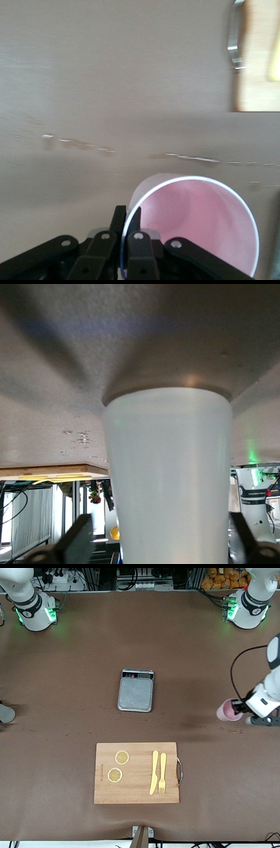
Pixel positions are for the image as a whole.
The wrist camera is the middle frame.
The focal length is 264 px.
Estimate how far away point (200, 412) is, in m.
0.122
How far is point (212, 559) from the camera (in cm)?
12.6
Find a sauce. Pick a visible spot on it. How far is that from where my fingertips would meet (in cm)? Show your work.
Where the fingertips would meet: at (162, 518), depth ≈ 16.4 cm
Sauce: at (168, 476), depth ≈ 11.8 cm
Ahead = object depth - fingertip depth = 11.8 - 16.4 = -4.6 cm
Right of the fingertips ≈ 0.6 cm
Down from the fingertips ≈ -3.6 cm
Total distance = √(ahead² + right² + down²) = √((-4.6)² + 0.6² + (-3.6)²) = 5.9 cm
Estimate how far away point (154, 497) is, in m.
0.119
